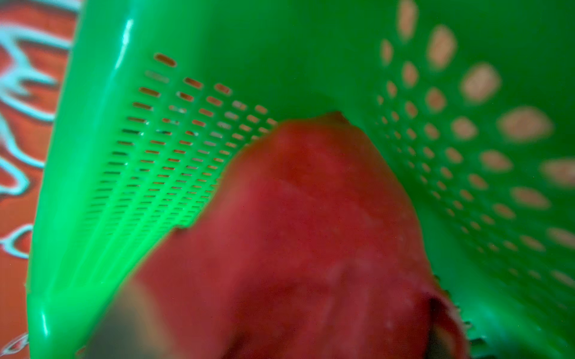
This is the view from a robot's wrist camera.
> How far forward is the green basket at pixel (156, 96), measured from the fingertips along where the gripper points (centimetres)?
3.0 centimetres.
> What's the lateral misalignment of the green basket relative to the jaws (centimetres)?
Left by 5.5 centimetres.
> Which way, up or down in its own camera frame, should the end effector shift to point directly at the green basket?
Up.
